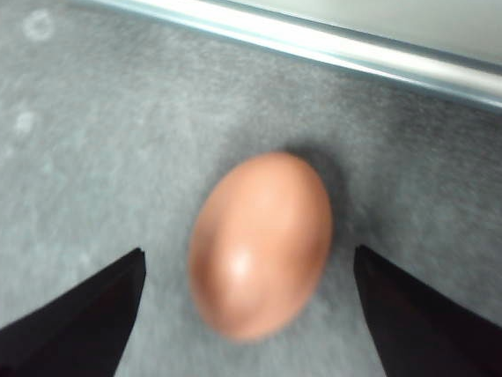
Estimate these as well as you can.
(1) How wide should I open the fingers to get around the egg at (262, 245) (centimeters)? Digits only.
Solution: 4.3
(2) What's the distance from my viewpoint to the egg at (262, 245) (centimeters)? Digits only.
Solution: 11.8
